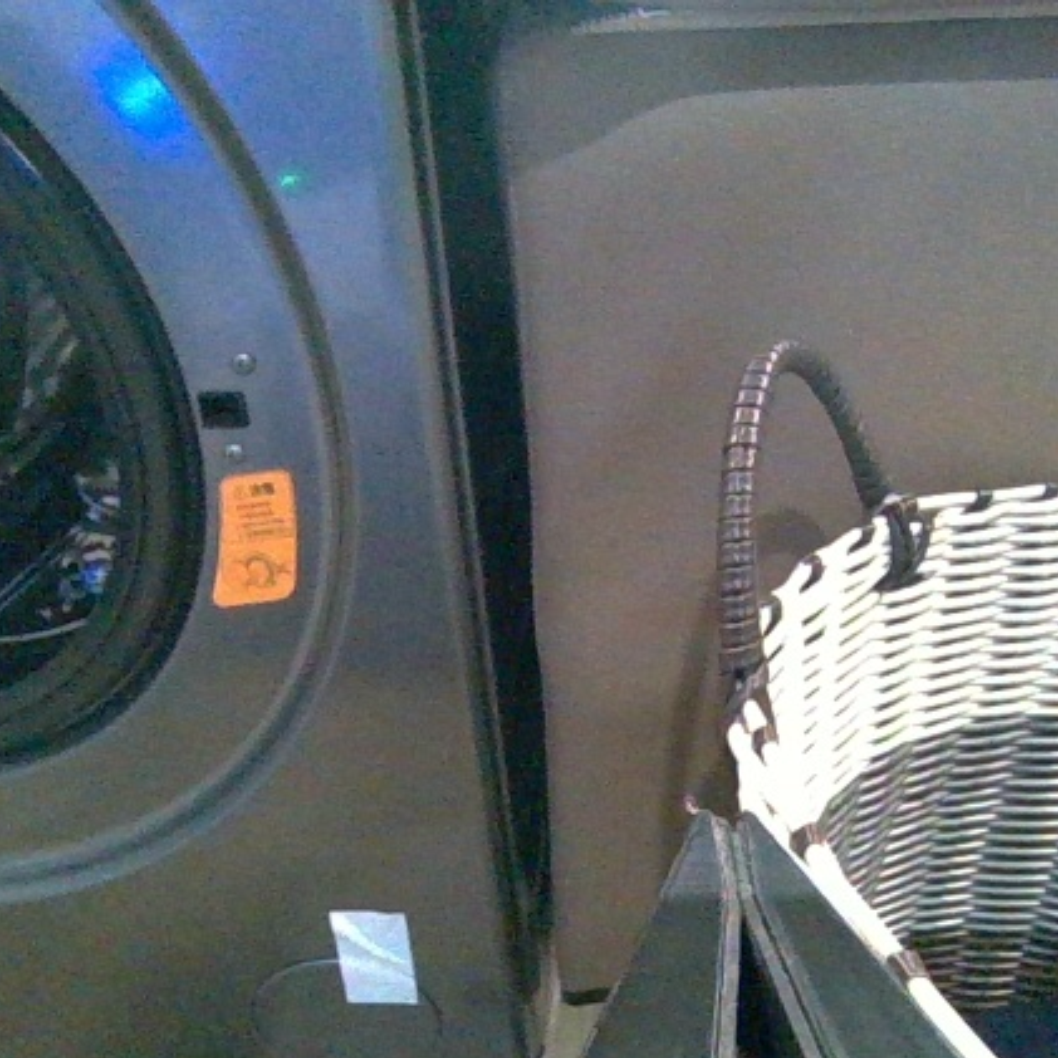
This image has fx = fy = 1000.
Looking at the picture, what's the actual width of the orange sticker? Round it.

3 centimetres.

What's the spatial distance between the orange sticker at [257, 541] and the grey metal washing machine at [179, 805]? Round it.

16 centimetres.

